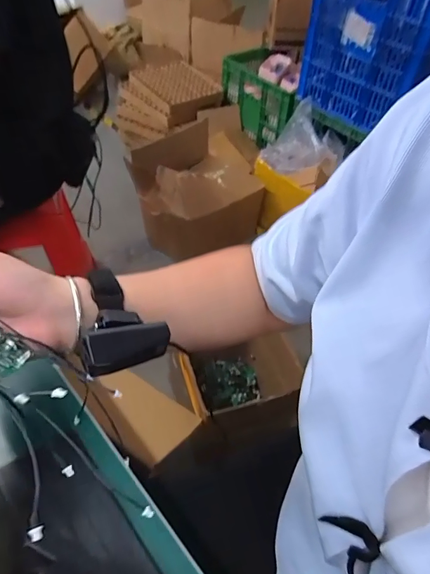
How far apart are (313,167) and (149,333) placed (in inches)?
48.86

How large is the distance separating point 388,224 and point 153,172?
1.269m

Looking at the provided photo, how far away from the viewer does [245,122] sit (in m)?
1.793

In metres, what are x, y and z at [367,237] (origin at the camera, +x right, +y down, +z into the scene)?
(0.097, -0.028, 0.262)

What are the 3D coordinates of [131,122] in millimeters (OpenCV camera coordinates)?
(-370, -692, 1891)

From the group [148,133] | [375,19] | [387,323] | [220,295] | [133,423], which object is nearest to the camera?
[387,323]

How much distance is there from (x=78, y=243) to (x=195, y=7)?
3.857ft

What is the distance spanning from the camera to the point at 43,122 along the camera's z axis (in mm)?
930

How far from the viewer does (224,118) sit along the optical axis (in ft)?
5.774

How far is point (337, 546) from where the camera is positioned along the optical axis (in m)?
0.238

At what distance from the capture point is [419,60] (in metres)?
1.241

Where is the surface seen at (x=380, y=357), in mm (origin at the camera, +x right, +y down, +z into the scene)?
(104, 47, 244)

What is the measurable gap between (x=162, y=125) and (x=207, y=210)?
70.2 cm

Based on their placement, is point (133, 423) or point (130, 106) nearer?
point (133, 423)

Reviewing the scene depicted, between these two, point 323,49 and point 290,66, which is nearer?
point 323,49

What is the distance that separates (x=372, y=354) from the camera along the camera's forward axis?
248 mm

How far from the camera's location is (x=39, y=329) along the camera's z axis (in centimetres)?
30.3

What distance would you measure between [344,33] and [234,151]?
52.8cm

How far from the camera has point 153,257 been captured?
1602 mm

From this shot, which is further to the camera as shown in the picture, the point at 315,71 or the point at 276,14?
the point at 276,14

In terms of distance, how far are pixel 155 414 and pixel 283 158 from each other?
42.79 inches

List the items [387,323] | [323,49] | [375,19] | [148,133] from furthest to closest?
1. [148,133]
2. [323,49]
3. [375,19]
4. [387,323]

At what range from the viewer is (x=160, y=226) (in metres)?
1.441
